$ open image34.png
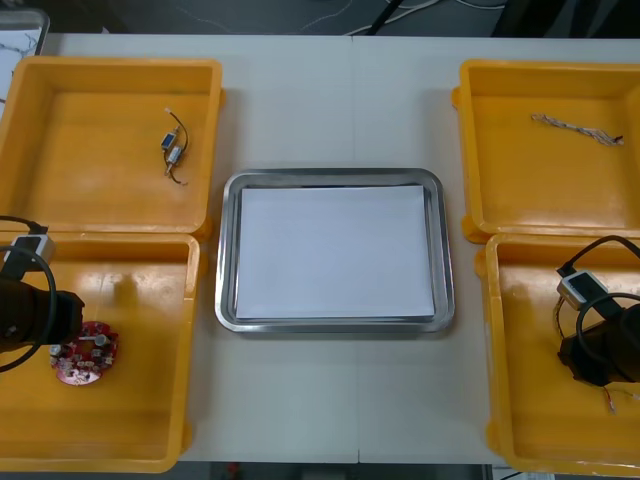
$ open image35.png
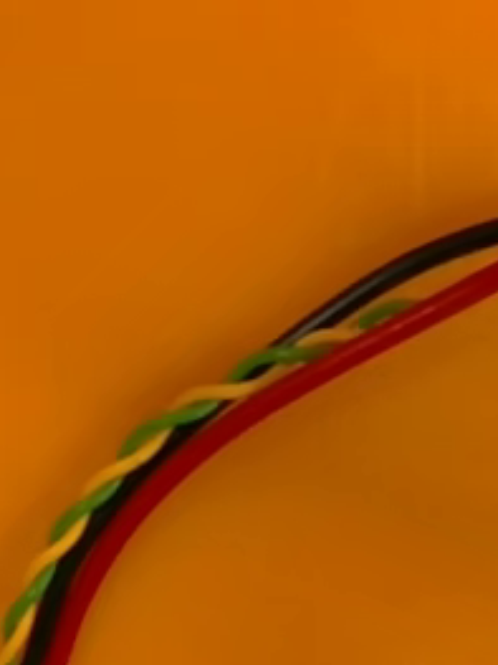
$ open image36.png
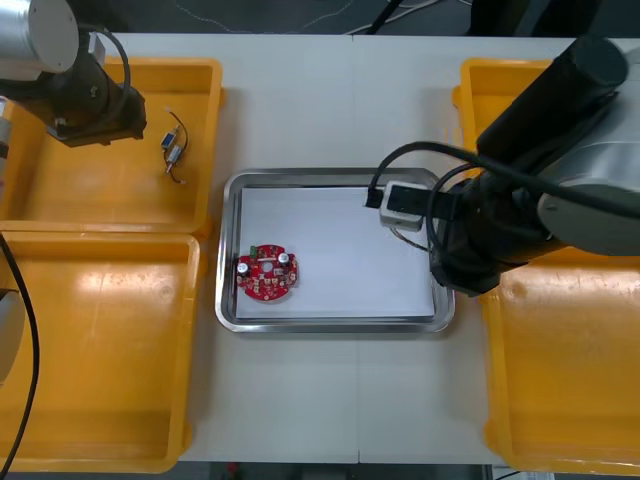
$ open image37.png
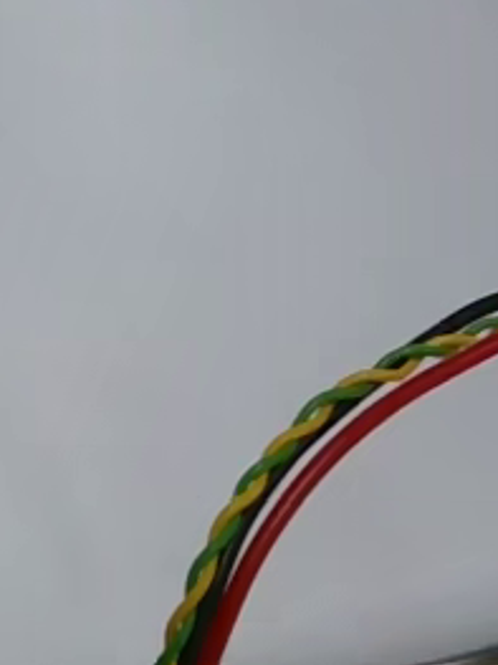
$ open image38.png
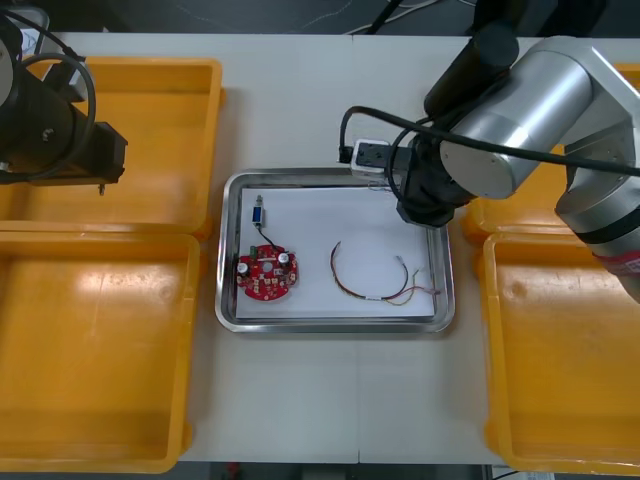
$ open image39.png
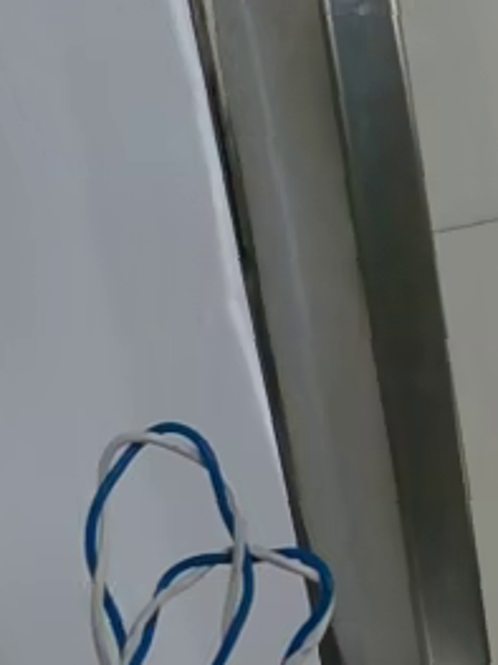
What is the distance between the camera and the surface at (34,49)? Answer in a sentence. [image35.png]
The estimated depth of the surface at (34,49) from the camera is 7.2 centimeters.
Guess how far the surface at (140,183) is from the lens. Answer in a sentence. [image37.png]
The camera depth at the surface at (140,183) is 22.4 centimeters.
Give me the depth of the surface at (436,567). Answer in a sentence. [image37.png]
The camera depth at the surface at (436,567) is 23.0 centimeters.
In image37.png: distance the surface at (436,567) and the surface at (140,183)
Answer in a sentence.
The actual distance between the surface at (436,567) and the surface at (140,183) is close to 10.9 centimeters.
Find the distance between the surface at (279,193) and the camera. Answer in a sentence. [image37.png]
Seen from the camera, the surface at (279,193) lies at a depth of 22.6 centimeters.
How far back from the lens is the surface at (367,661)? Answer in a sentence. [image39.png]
In camera coordinates, the surface at (367,661) has a depth of 17.5 centimeters.
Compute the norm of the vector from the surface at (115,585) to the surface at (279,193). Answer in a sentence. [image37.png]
From the surface at (115,585) to the surface at (279,193) it is 9.6 centimeters.
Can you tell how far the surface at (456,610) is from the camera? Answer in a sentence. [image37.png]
From the lens, the surface at (456,610) is about 23.1 centimeters away.
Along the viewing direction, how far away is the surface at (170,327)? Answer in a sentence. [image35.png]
From where the picture was taken, the surface at (170,327) is about 7.9 centimeters away.
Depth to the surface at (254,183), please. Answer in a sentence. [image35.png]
From where the picture was taken, the surface at (254,183) is about 7.7 centimeters away.
